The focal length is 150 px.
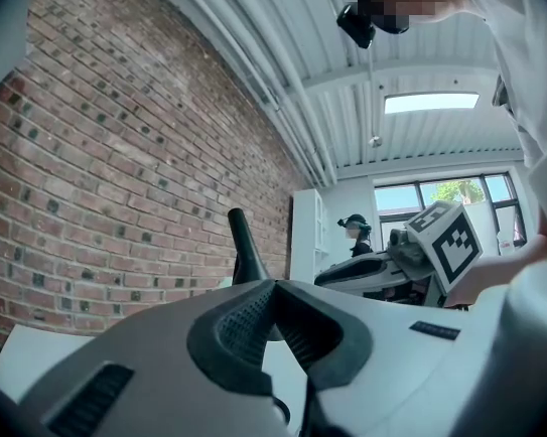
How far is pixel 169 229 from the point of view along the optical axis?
1.925 feet

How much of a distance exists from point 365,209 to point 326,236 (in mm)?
978

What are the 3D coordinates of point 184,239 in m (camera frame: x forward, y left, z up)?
(0.650, 0.411, -0.101)

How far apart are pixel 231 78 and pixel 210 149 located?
0.738 m

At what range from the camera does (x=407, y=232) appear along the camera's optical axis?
0.154m

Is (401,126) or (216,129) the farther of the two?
(401,126)

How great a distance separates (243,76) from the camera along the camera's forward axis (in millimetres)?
1023

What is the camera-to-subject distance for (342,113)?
1.625 metres

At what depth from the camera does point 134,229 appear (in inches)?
17.87

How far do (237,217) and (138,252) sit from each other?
44.9cm

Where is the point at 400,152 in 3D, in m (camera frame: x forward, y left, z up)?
(2.091, -2.265, 1.129)

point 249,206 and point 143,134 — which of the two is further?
point 249,206

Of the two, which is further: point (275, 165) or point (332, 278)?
point (275, 165)

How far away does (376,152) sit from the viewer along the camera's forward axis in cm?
222.2

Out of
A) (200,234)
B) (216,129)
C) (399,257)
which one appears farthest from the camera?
(216,129)

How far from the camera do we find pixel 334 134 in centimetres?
197.6

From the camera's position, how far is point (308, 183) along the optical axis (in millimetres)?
2645

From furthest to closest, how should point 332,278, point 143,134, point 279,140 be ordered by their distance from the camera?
point 279,140 > point 143,134 > point 332,278

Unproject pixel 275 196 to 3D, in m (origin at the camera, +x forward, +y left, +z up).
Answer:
(1.461, -0.020, 0.210)

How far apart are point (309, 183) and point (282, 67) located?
6.310ft

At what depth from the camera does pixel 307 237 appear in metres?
1.528

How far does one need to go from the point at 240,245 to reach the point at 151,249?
1.479 ft

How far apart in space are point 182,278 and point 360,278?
28.61 inches
